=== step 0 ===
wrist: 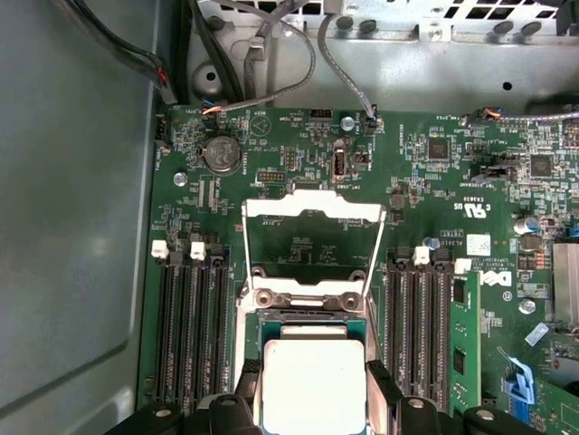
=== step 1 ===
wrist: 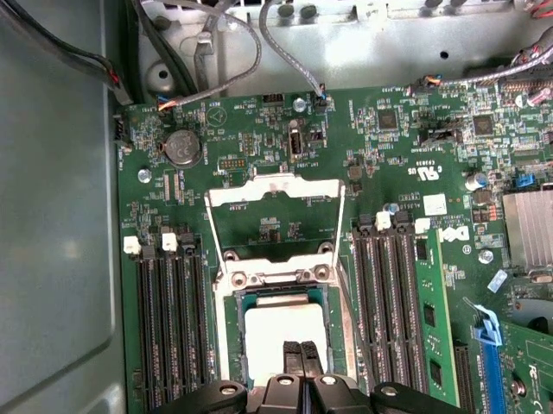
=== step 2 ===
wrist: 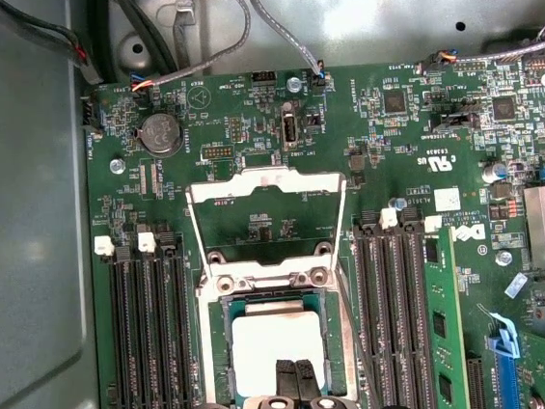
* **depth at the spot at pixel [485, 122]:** 20.3 cm
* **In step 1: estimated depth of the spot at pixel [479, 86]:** 20.8 cm
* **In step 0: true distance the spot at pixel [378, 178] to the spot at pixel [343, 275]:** 5.9 cm
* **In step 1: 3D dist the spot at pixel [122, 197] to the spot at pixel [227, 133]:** 7.2 cm
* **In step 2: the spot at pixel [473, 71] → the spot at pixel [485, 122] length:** 2.8 cm
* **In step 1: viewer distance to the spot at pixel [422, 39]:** 22.5 cm
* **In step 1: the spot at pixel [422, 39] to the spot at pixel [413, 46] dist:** 0.8 cm
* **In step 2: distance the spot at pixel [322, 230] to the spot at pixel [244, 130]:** 6.6 cm
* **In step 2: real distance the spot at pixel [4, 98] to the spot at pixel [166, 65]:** 9.1 cm
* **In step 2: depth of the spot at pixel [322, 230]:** 19.6 cm
